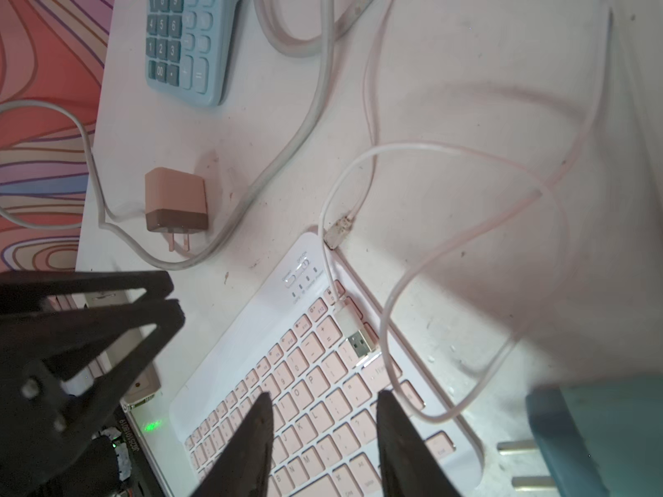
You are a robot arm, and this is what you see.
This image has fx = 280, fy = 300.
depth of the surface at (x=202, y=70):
0.220 meters.
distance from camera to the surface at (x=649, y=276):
0.103 meters.
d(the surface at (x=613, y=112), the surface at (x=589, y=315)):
0.073 meters.
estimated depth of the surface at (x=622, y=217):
0.107 meters.
